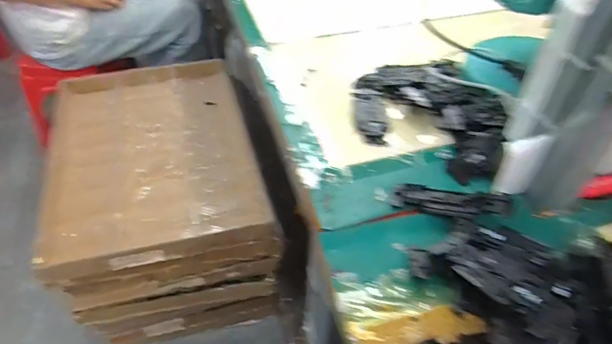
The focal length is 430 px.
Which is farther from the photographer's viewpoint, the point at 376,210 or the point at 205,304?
the point at 205,304

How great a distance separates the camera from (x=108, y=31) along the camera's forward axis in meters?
1.303

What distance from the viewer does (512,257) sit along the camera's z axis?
0.399 m

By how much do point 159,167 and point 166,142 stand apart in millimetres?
88

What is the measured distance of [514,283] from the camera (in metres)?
0.370

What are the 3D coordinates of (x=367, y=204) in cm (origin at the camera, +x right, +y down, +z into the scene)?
(6.9, 3.8, 49.1)

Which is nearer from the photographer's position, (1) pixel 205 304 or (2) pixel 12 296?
(1) pixel 205 304

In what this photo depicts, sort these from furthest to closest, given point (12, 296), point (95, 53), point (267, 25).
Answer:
point (95, 53) > point (12, 296) > point (267, 25)

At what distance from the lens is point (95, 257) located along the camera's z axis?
75.5 centimetres

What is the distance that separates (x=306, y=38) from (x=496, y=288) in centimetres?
55.7

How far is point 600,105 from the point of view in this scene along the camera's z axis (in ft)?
1.293

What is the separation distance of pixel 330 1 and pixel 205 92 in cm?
46.0

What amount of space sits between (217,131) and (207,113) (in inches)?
2.87

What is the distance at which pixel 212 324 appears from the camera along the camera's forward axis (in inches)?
47.36

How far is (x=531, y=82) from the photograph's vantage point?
47.3 centimetres

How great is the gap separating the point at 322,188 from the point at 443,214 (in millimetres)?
136

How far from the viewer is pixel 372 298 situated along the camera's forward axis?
0.407m

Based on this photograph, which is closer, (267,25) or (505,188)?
(505,188)

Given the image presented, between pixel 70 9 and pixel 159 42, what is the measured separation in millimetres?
287

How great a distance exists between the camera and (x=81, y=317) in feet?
2.956

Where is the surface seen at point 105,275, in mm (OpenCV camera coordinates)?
(-396, 204, 809)

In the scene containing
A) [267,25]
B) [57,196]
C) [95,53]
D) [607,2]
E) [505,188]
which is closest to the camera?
[607,2]

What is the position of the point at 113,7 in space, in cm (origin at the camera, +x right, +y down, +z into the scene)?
(-57.8, -48.6, 128.1)
